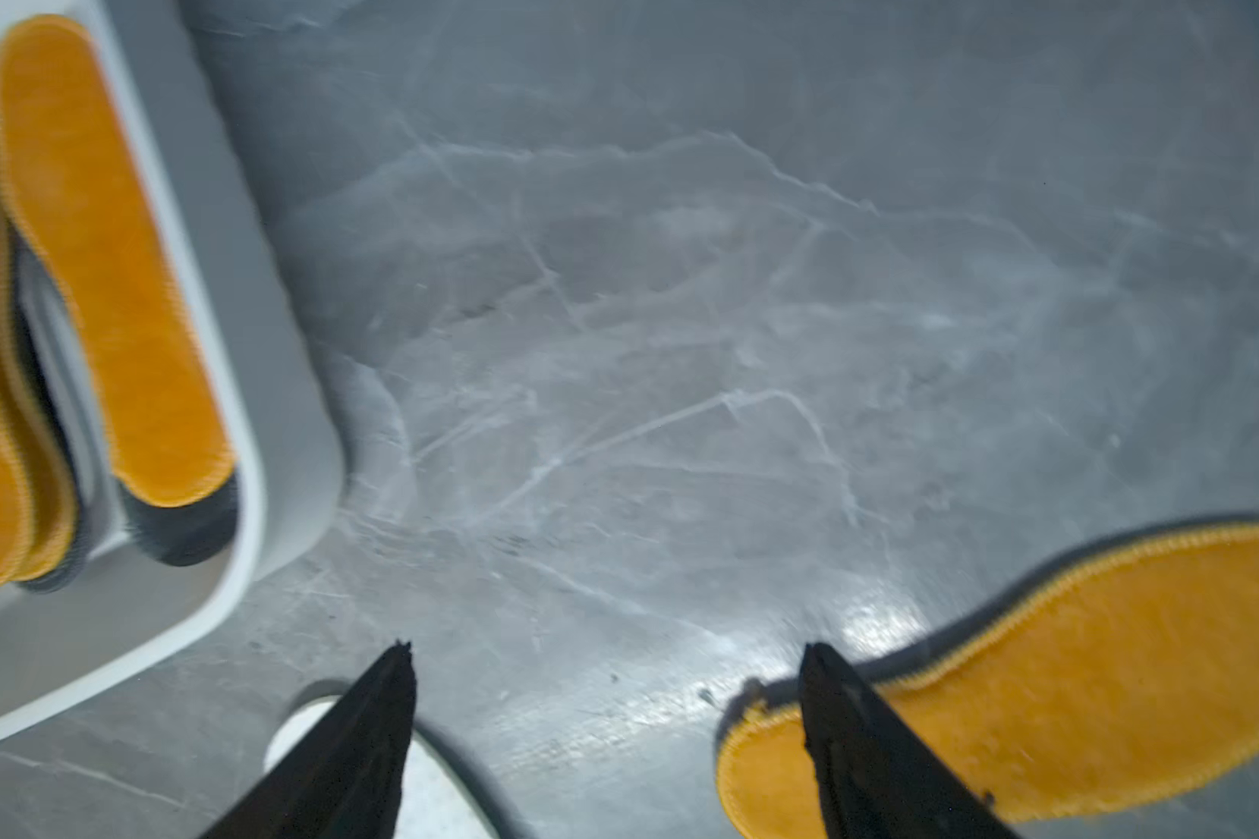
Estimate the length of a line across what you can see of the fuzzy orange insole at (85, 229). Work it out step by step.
True span ≈ 23.5 cm
Opposite edges: (14, 27), (182, 505)
Apparent span = √((182 - 14)² + (505 - 27)²) = 507 px
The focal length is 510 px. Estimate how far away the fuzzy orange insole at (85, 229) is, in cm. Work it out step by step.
Distance = focal length × true span / apparent span = 510 × 23.5 / 507 = 23.6 cm
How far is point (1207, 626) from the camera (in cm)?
19.1
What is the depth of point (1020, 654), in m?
0.201
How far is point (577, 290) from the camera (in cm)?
23.0
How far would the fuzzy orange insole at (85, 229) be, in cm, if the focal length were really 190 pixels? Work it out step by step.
Distance = focal length × true span / apparent span = 190 × 23.5 / 507 = 8.8 cm
